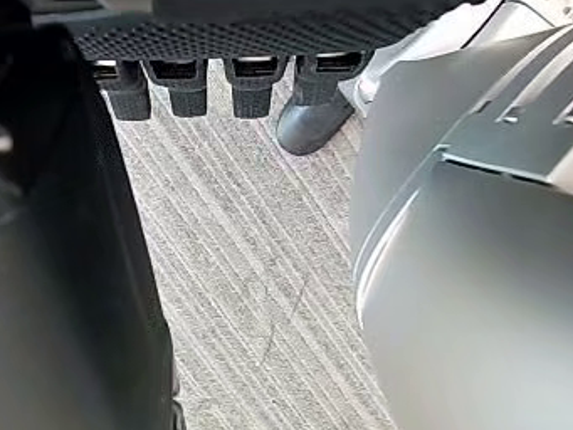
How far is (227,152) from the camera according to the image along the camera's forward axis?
0.66 metres

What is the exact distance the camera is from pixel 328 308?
0.73 metres

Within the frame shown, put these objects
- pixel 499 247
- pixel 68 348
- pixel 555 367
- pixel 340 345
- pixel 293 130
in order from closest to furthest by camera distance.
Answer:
pixel 68 348 → pixel 555 367 → pixel 499 247 → pixel 293 130 → pixel 340 345

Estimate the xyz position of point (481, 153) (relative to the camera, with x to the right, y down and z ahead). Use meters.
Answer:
(0.060, -0.019, 0.173)

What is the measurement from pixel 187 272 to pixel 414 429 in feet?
2.02

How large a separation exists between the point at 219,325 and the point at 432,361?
64.6 centimetres

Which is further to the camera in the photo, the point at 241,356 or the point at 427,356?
the point at 241,356

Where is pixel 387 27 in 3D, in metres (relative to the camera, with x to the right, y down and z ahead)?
(0.014, -0.027, 0.077)

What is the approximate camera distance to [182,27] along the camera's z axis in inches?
2.87

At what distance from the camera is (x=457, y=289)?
13.9 centimetres

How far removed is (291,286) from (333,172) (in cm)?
17.1

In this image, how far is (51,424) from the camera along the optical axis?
0.06m

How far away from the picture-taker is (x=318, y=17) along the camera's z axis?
71 millimetres

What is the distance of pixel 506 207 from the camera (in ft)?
0.48

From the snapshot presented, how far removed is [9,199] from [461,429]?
11.1 cm

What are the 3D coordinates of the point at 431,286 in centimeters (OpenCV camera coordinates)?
(3.8, 1.9, 14.6)

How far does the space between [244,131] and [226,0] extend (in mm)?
602

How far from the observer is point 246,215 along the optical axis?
69.3 centimetres

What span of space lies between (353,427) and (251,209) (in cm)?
36.2

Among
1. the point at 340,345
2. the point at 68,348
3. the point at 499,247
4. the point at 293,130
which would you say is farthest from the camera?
the point at 340,345

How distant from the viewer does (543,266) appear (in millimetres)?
125

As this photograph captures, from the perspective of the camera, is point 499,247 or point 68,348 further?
point 499,247

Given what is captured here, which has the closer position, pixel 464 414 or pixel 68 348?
pixel 68 348
